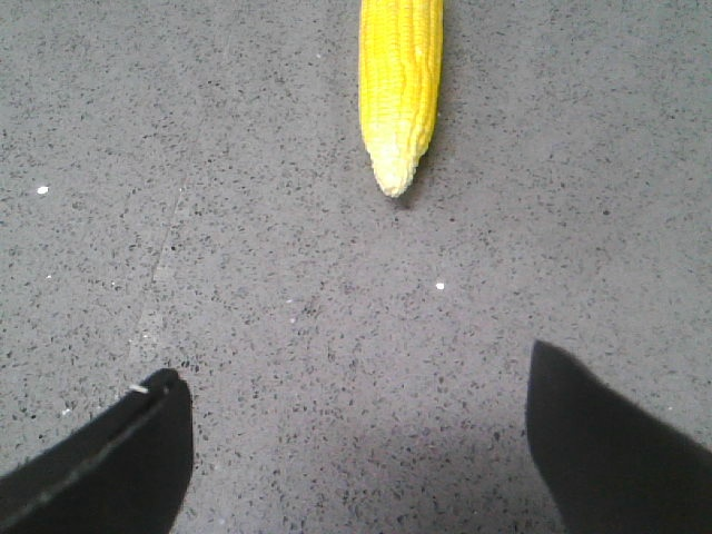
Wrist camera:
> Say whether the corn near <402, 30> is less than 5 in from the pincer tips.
Nope
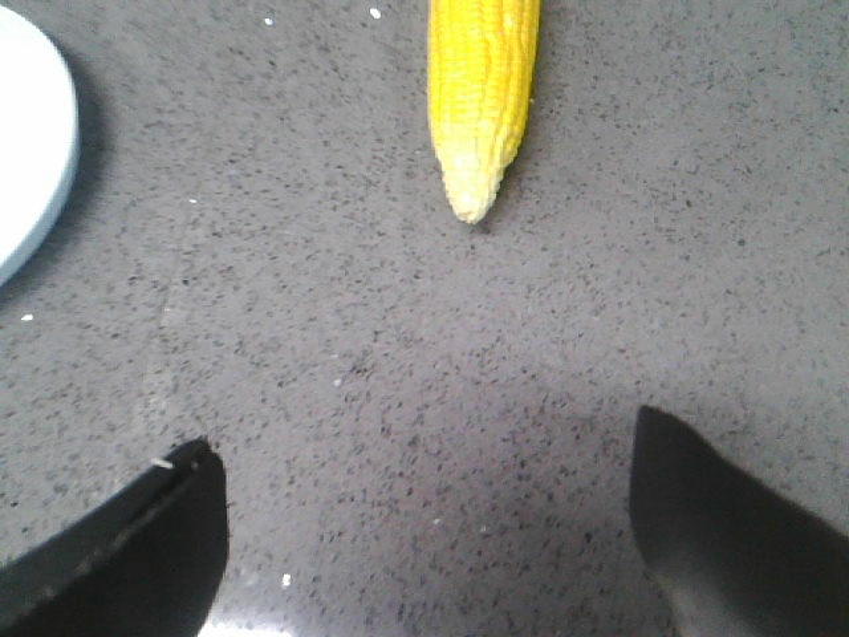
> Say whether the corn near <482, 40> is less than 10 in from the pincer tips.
Yep
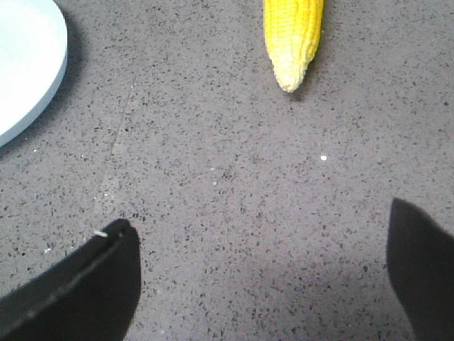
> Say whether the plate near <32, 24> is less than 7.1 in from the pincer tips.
Nope
